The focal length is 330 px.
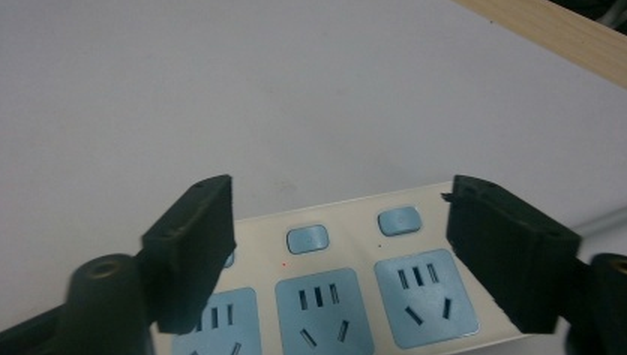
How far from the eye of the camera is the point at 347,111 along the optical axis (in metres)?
0.22

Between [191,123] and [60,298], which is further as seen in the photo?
[191,123]

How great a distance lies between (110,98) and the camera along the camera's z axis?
232 millimetres

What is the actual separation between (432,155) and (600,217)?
92 millimetres

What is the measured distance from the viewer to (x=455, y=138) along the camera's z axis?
205 mm

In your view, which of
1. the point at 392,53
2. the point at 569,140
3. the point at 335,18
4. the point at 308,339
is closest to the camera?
the point at 308,339

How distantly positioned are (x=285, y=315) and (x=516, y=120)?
0.618 ft

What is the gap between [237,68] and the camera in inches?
9.58

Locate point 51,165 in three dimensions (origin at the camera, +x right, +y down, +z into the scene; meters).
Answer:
(-0.165, -0.008, 0.203)

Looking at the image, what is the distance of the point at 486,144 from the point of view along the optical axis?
20.2 cm

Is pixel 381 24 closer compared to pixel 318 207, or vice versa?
pixel 318 207

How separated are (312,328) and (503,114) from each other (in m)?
0.18

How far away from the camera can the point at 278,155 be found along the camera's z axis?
0.20 metres

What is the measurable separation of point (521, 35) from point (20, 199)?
1.202 feet

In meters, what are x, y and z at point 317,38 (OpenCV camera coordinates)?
(0.003, -0.111, 0.258)

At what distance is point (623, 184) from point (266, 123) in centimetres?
21.3

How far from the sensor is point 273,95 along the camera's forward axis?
0.23 m

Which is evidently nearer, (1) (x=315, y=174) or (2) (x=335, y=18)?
(1) (x=315, y=174)

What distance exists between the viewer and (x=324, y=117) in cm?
21.6

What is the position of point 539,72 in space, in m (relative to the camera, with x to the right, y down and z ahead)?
(0.161, -0.075, 0.231)

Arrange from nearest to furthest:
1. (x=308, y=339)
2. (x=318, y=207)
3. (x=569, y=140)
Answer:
1. (x=308, y=339)
2. (x=318, y=207)
3. (x=569, y=140)

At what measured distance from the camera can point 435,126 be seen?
21.0cm

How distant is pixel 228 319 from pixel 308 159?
103 millimetres
